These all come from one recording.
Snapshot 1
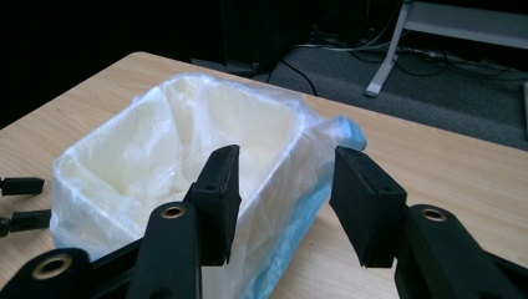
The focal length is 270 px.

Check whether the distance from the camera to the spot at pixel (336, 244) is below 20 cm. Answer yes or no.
No.
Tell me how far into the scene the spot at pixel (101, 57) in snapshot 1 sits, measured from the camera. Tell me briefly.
It's roughly 113.0 cm from the lens.
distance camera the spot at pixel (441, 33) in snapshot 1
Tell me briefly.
It's about 146.1 cm away.
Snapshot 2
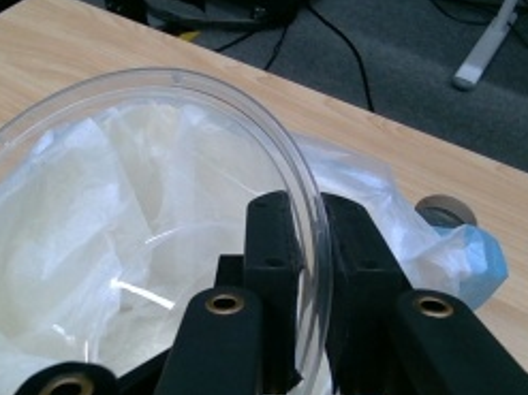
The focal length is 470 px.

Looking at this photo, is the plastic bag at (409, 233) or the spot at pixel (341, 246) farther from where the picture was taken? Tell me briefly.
It's the plastic bag at (409, 233).
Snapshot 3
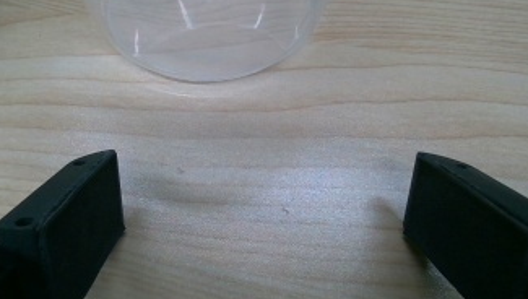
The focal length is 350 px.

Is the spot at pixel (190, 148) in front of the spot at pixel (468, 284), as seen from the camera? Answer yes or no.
No.
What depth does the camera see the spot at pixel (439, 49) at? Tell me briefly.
About 14.1 cm from the camera.
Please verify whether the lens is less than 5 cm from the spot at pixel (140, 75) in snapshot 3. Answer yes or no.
No.
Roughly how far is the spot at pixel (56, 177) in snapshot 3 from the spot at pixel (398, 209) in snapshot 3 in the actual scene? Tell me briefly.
9.2 cm
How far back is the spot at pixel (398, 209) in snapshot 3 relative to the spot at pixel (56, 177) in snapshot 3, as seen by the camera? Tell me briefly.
Something like 4.0 cm.
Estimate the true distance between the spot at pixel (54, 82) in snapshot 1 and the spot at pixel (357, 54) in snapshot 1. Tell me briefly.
Straight line: 169.4 cm.
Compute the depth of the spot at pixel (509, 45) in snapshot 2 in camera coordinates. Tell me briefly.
I'd say 159.1 cm.
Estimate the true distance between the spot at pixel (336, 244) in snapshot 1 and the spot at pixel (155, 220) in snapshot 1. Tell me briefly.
Roughly 27.3 cm in a straight line.
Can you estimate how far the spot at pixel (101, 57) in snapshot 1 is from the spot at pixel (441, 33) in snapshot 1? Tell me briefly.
The distance is about 170.1 cm.
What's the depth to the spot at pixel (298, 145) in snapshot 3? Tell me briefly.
Estimated at 11.5 cm.
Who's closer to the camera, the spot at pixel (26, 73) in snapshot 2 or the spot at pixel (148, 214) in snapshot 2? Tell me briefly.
Should be the spot at pixel (148, 214) in snapshot 2.
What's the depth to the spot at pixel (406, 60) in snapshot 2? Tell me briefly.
The depth is 153.7 cm.
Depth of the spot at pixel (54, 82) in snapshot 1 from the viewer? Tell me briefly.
It's 100.4 cm away.
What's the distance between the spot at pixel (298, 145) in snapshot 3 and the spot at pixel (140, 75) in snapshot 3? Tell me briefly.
It's about 6.1 cm.
